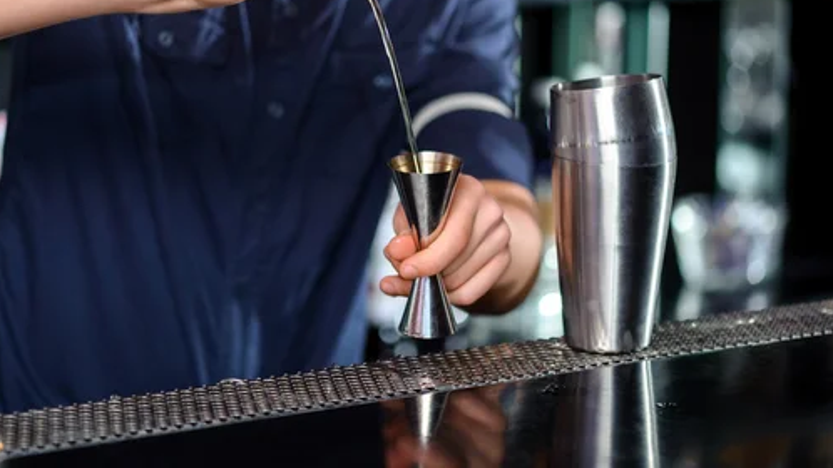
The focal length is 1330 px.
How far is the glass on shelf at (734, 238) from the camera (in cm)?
302.3
